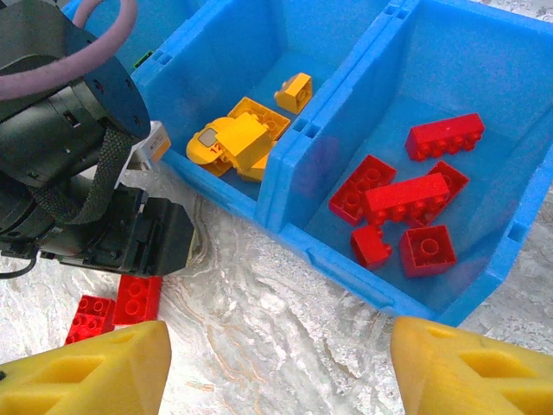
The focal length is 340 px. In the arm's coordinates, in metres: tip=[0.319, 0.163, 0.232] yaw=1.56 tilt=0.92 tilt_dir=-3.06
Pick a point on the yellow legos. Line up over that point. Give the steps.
Yellow legos: at (243, 139)
Where the gripper would land: (315, 363)
Gap right in the picture ~ -0.049 m
Gap up in the picture ~ 0.181 m
Picture right, in the arm's axes = (cos(yaw), sin(yaw)) = (cos(1.56), sin(1.56)) = (0.011, 1.000)
Picture up, in the arm's axes = (-sin(yaw), cos(yaw)) = (-1.000, 0.011)
Move = gap right * picture right + gap up * picture up = -0.049 * (0.011, 1.000) + 0.181 * (-1.000, 0.011) = (-0.182, -0.047) m
Target = tip + move = (0.319, 0.163) + (-0.182, -0.047) = (0.137, 0.116) m
Distance to move = sqrt((-0.182)**2 + (-0.047)**2) = 0.188 m
Already lined up (within 0.02 m)? 0.188 >= 0.02, so no
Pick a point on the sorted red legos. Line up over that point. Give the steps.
Sorted red legos: at (406, 199)
Where the gripper would land: (315, 363)
Gap right in the picture ~ 0.083 m
Gap up in the picture ~ 0.114 m
Picture right, in the arm's axes = (cos(yaw), sin(yaw)) = (cos(1.56), sin(1.56)) = (0.011, 1.000)
Picture up, in the arm's axes = (-sin(yaw), cos(yaw)) = (-1.000, 0.011)
Move = gap right * picture right + gap up * picture up = 0.083 * (0.011, 1.000) + 0.114 * (-1.000, 0.011) = (-0.113, 0.084) m
Target = tip + move = (0.319, 0.163) + (-0.113, 0.084) = (0.206, 0.247) m
Distance to move = sqrt((-0.113)**2 + 0.084**2) = 0.141 m
Already lined up (within 0.02 m)? 0.141 >= 0.02, so no
